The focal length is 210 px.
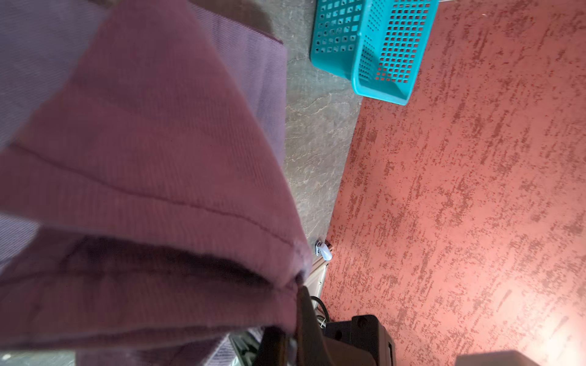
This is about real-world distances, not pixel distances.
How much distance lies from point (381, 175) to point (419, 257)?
0.241 m

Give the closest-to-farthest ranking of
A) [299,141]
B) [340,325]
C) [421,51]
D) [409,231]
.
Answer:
[340,325]
[299,141]
[421,51]
[409,231]

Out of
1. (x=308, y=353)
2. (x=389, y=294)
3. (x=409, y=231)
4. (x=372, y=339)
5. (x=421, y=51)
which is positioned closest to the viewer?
(x=308, y=353)

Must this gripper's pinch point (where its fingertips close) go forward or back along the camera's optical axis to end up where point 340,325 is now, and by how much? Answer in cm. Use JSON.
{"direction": "forward", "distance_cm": 6.6}

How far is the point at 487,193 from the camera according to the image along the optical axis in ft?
1.593

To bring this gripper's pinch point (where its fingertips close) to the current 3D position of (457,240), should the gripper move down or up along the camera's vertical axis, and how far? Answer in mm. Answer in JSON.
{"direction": "down", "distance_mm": 91}

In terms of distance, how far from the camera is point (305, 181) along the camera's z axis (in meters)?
0.468

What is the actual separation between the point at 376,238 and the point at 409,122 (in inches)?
13.40

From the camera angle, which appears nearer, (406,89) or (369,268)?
(406,89)

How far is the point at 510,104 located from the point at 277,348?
0.648 meters

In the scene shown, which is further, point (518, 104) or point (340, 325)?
point (518, 104)

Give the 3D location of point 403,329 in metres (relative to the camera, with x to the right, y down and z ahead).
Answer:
(0.349, 0.430, 0.640)

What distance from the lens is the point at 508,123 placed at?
0.451 metres

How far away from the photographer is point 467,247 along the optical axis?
1.706 ft

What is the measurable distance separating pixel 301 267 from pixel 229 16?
0.259 metres

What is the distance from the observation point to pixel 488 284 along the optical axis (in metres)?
0.503

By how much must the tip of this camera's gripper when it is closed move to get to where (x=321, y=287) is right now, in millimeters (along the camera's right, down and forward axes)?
(123, 342, 722)

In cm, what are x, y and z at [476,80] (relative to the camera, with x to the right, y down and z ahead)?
(42.9, -21.9, 47.5)

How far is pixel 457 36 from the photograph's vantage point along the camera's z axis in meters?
0.488

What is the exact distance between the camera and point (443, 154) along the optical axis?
52.9 centimetres

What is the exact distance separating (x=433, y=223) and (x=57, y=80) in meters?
0.712

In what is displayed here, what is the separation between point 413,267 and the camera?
0.602m

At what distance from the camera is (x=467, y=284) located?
52.7 cm

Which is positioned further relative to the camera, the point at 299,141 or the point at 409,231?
the point at 409,231

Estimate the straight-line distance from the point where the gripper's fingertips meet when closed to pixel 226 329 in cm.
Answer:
2.8

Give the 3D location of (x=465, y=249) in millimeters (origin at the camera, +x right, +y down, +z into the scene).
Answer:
(444, 162, 522)

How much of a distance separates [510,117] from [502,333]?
1.568 feet
